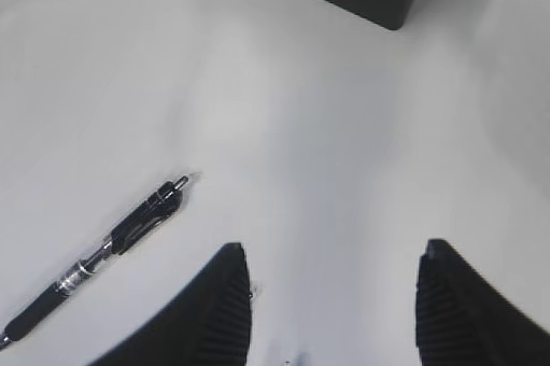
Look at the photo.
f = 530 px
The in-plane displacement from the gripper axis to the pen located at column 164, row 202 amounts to 91 millimeters left and 78 millimeters down.
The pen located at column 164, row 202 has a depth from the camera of 296 millimeters.
